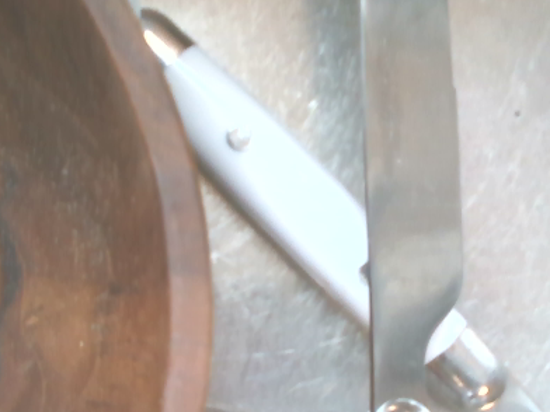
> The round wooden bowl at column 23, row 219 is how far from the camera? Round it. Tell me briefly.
Looks like 16 cm.
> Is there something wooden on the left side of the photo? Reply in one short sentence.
Yes, there is a wooden object on the left.
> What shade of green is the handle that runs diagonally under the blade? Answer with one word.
White
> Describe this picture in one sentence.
A metal blade lies across a white-handled utensil on a scratched metallic surface, beside the curved edge of a brown wooden bowl or dish.
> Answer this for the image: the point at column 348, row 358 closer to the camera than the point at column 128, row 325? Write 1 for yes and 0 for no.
0
